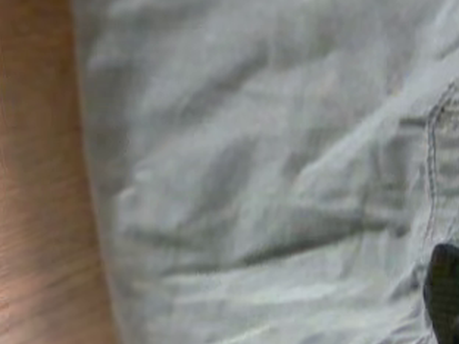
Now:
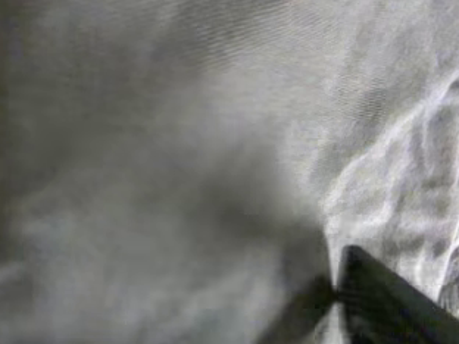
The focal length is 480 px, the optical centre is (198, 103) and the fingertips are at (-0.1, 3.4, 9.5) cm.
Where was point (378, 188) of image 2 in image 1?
[341, 187]
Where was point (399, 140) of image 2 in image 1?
[358, 157]
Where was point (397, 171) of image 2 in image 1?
[360, 178]
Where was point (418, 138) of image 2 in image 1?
[376, 157]
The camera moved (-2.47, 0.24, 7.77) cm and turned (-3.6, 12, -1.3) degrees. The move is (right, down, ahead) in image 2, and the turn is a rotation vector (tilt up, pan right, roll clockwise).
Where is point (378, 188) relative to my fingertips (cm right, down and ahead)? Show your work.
In image 1: (341, 187)
Lens distortion: small
Without the rotation = (341, 187) rotated by (3.6, -12, 1.3) degrees = (234, 155)
Shift in x = 234 - 378 = -144 px
Pixels from centre = 234 - 198 = 36 px
Depth = (focal length * move right - pixels from centre * move ahead) / shift = (480 * (-2.47) - 36 * 7.77) / (-144) = (-1185.6 - 279.72) / (-144) = -1465.32 / (-144) = 10.2 cm
Right of the camera = (x - centre x) * depth / focal length = (378 - 198) * 10.2 / 480 = 3.8 cm
Down from the camera = (y - centre y) * depth / focal length = (188 - 103) * 10.2 / 480 = 1.8 cm
Offset = (right, down, depth) - fingertips = (3.8, 1.8, 10.2) - (-0.1, 3.4, 9.5) = (3.9, -1.6, 0.7) cm
Is that point where the fingertips would close? maybe
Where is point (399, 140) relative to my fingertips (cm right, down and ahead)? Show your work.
In image 1: (358, 157)
Lens distortion: small
Without the rotation = (358, 157) rotated by (3.6, -12, 1.3) degrees = (251, 127)
Shift in x = 251 - 399 = -148 px
Pixels from centre = 251 - 198 = 53 px
Depth = (focal length * move right - pixels from centre * move ahead) / shift = (480 * (-2.47) - 53 * 7.77) / (-148) = (-1185.6 - 411.81) / (-148) = -1597.41 / (-148) = 10.8 cm
Right of the camera = (x - centre x) * depth / focal length = (399 - 198) * 10.8 / 480 = 4.5 cm
Down from the camera = (y - centre y) * depth / focal length = (140 - 103) * 10.8 / 480 = 0.8 cm
Offset = (right, down, depth) - fingertips = (4.5, 0.8, 10.8) - (-0.1, 3.4, 9.5) = (4.6, -2.6, 1.3) cm
Is that point where the fingertips would close? no
